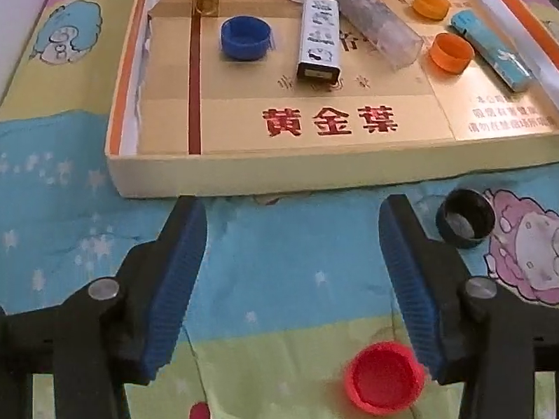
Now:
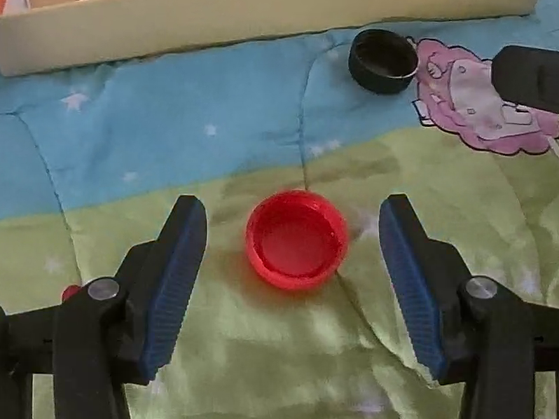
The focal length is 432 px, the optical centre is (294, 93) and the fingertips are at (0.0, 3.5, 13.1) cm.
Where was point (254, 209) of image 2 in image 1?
[355, 354]
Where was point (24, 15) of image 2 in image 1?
[153, 160]
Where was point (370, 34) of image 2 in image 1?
[458, 195]
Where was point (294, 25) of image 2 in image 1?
[394, 178]
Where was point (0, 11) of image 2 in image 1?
[121, 141]
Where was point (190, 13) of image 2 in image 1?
[307, 171]
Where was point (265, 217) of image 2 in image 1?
[363, 361]
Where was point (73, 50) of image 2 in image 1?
[194, 186]
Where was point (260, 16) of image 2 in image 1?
[367, 174]
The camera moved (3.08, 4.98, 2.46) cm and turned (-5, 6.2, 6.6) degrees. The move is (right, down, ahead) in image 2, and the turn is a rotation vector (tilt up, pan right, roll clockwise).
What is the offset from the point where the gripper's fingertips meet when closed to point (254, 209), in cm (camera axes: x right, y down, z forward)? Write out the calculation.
Same point in image 1: (355, 354)
Lens distortion: too large to triangulate
Estimated depth ≈ 12.7 cm
Right of the camera = (x - centre x) · depth / focal length = (254 - 294) · 12.7 / 432 = -1.2 cm
Down from the camera = (y - centre y) · depth / focal length = (209 - 93) · 12.7 / 432 = 3.4 cm
From the fingertips = (right, down, depth) - fingertips = (-1.2, 3.4, 12.7) - (0.0, 3.5, 13.1) = (-1.2, -0.1, -0.4) cm
Would closing now pinch that exact spot? yes
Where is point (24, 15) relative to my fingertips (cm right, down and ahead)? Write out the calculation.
Same point in image 1: (153, 160)
Lens distortion: too large to triangulate
Estimated depth ≈ 13.8 cm
Right of the camera ≈ -10.2 cm
Down from the camera ≈ -2.9 cm
From the fingertips = (right, down, depth) - fingertips = (-10.2, -2.9, 13.8) - (0.0, 3.5, 13.1) = (-10.2, -6.4, 0.7) cm
Would closing now pinch that exact spot? no
